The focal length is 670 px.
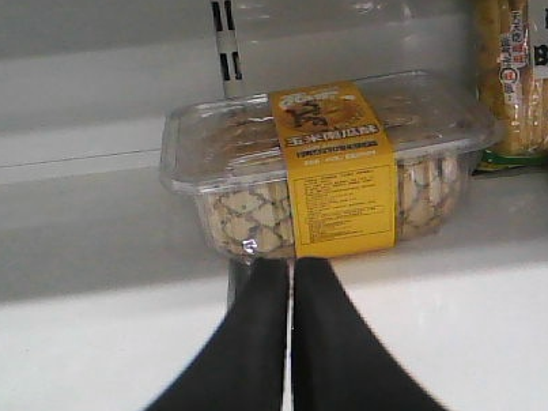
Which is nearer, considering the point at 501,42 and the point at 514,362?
the point at 514,362

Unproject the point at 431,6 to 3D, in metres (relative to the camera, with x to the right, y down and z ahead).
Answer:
(0.145, -0.183, 0.600)

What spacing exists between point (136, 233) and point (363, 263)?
202mm

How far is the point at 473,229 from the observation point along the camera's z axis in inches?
20.06

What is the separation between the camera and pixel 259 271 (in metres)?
0.112

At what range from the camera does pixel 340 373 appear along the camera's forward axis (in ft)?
0.267

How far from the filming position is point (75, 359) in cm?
44.8

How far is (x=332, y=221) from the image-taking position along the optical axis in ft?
1.536

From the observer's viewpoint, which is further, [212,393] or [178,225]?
[178,225]

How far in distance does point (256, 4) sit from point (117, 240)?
0.243m

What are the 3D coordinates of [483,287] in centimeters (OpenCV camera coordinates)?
(13.8, 5.4, 44.9)

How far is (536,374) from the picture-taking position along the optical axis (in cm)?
38.0

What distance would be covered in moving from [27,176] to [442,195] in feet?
1.414

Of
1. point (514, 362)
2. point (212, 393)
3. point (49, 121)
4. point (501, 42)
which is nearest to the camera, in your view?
point (212, 393)

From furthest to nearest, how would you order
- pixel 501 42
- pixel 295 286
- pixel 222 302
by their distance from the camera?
pixel 501 42 → pixel 222 302 → pixel 295 286

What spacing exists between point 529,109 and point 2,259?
1.505 feet

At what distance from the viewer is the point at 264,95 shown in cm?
55.7

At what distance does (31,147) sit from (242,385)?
65.4 centimetres

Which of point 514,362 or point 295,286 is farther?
point 514,362

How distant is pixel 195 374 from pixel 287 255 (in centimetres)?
41.5

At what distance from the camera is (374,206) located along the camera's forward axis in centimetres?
46.3

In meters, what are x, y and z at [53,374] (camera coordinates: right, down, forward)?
(-0.138, 0.105, 0.439)

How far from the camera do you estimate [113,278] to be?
52.4cm
